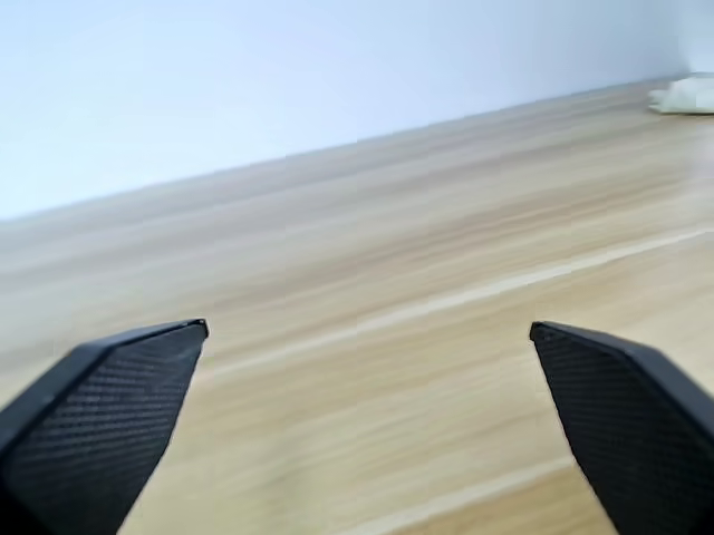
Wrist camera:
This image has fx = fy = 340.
From where the camera is, is the spot at pixel (x=155, y=97) the more distant one compared to the spot at pixel (x=578, y=205)? Yep.
Is the spot at pixel (x=587, y=298) less than 50 cm out from the lens? Yep.
From where this photo was taken, how far away is the spot at pixel (x=337, y=245) in cm? 31.3 cm.
how far away is the spot at pixel (x=123, y=186) from the camera in this shot
(in cm) 51.9 cm.
distance from camera to the spot at pixel (x=365, y=215) in cm? 35.9 cm.
